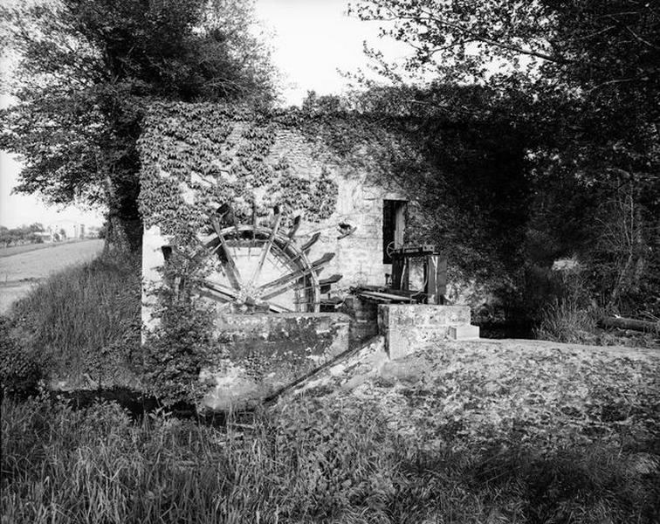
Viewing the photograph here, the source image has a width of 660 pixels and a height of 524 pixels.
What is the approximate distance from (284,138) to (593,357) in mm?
6524

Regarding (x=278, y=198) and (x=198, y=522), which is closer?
(x=198, y=522)

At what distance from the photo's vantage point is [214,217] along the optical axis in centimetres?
859

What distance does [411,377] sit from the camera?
4773 mm

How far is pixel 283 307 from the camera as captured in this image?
8.78 m

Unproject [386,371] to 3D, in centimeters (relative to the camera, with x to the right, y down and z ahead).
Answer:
(59, 114, 495)

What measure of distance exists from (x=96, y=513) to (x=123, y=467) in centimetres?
46

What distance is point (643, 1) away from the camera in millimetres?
6562

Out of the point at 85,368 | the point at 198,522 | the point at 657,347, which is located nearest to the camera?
the point at 198,522

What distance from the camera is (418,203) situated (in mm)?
9711

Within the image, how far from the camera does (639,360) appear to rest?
15.9 ft

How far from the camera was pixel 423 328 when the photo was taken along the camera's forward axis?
17.0 feet

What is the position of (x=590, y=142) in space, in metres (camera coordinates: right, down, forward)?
(4.40, -2.01, 8.02)

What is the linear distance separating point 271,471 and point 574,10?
7.69 metres

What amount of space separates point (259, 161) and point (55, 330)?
473 centimetres

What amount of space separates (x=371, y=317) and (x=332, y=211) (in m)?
3.49

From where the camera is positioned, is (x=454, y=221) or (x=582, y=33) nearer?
(x=582, y=33)

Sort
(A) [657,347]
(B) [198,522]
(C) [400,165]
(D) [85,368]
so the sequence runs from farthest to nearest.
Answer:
(C) [400,165], (D) [85,368], (A) [657,347], (B) [198,522]

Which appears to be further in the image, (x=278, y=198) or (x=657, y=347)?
(x=278, y=198)

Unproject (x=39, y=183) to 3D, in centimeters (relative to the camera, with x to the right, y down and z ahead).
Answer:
(-678, -182, 1108)

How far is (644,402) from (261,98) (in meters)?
11.8

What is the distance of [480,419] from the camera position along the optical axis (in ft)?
13.5

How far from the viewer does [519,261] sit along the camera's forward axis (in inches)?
395
